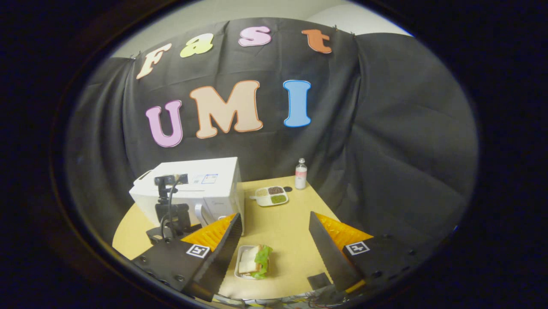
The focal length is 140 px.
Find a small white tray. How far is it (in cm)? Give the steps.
Position in the image: (263, 200)
Edges: (252, 199), (286, 193)
Apparent size = √((286 − 252)² + (199 − 193)²) = 35 px
Real size ≈ 17.4 cm
Distance = focal length × real size / apparent size = 140 × 17.4 / 35 = 69.6 cm
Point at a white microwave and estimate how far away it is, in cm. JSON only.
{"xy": [212, 193], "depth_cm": 34.4}
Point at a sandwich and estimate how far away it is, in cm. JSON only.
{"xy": [259, 258], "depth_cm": 26.1}
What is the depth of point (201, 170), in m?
0.477
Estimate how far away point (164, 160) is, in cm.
66.2
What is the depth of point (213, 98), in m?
0.592
